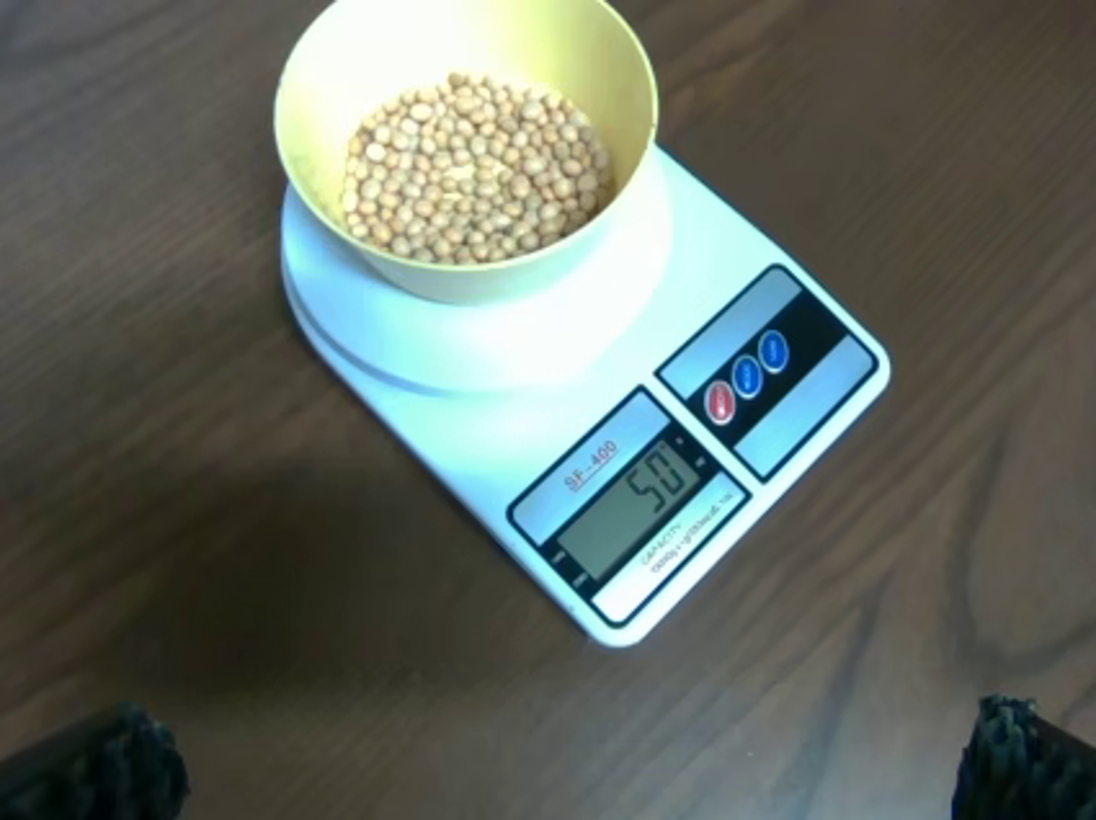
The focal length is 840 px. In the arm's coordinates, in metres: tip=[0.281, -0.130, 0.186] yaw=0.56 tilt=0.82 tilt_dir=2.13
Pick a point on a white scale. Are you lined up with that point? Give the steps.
White scale: at (617, 408)
Where the gripper would land if lowered vertically: (567, 777)
Offset right in the picture ≈ 0.017 m
Offset up in the picture ≈ 0.121 m
Picture right, in the arm's axes = (cos(yaw), sin(yaw)) = (cos(0.56), sin(0.56)) = (0.847, 0.531)
Picture up, in the arm's axes = (-sin(yaw), cos(yaw)) = (-0.531, 0.847)
Move = offset right · picture right + offset up · picture up = 0.017 · (0.847, 0.531) + 0.121 · (-0.531, 0.847) = (-0.050, 0.112) m
New position = tip + move = (0.281, -0.130) + (-0.050, 0.112) = (0.231, -0.018) m
Distance to move = √((-0.050)² + 0.112²) = 0.123 m
Lined up (within 0.02 m)? 0.123 ≥ 0.02, so no
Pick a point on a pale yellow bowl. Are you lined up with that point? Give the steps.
Pale yellow bowl: at (382, 47)
Where the gripper would land if lowered vertically: (567, 777)
Offset right in the picture ≈ -0.067 m
Offset up in the picture ≈ 0.234 m
Picture right, in the arm's axes = (cos(yaw), sin(yaw)) = (cos(0.56), sin(0.56)) = (0.847, 0.531)
Picture up, in the arm's axes = (-sin(yaw), cos(yaw)) = (-0.531, 0.847)
Move = offset right · picture right + offset up · picture up = -0.067 · (0.847, 0.531) + 0.234 · (-0.531, 0.847) = (-0.181, 0.163) m
New position = tip + move = (0.281, -0.130) + (-0.181, 0.163) = (0.100, 0.033) m
Distance to move = √((-0.181)² + 0.163²) = 0.244 m
Lined up (within 0.02 m)? 0.244 ≥ 0.02, so no
